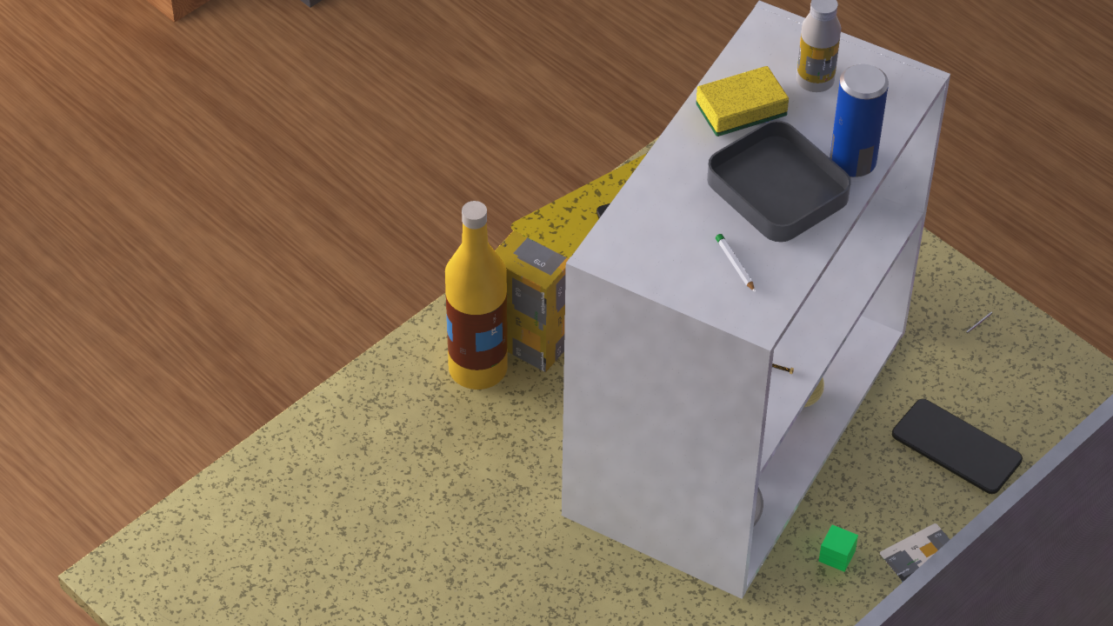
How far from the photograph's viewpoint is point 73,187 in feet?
14.630

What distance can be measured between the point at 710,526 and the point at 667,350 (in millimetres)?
294

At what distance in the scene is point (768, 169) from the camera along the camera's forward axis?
2952 millimetres

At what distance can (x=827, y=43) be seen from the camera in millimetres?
2973

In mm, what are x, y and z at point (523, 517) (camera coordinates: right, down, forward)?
(-40, 252, 3229)

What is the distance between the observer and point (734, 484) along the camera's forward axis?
9.830 feet

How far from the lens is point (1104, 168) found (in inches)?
177.47

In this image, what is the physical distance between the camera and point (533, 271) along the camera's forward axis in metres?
3.263

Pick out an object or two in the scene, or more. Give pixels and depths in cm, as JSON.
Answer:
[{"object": "sponge", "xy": [742, 101], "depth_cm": 298.2}, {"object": "block", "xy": [838, 548], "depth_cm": 316.3}]

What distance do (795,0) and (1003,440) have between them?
163.0 centimetres

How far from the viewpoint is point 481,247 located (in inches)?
125.17

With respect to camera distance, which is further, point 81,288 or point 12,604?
point 81,288

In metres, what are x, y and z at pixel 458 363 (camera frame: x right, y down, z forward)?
(-0.124, 0.064, 3.328)

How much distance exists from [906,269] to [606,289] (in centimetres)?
59.9

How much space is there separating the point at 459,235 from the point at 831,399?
47.35 inches

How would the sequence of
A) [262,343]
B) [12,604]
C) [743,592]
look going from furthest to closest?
[262,343] > [12,604] > [743,592]

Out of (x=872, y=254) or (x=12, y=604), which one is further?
(x=12, y=604)

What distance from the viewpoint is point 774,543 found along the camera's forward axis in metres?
3.202
